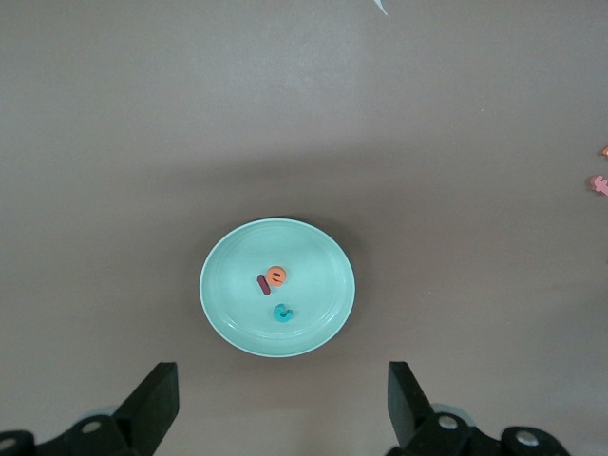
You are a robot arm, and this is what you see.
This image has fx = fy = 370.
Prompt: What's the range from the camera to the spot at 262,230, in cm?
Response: 46.1

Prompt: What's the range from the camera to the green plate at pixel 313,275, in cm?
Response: 48.5

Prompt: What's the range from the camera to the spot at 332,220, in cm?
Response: 47.1

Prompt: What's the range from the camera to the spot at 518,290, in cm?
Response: 51.6

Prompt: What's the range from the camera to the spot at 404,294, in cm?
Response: 50.9

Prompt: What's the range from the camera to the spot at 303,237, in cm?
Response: 46.6

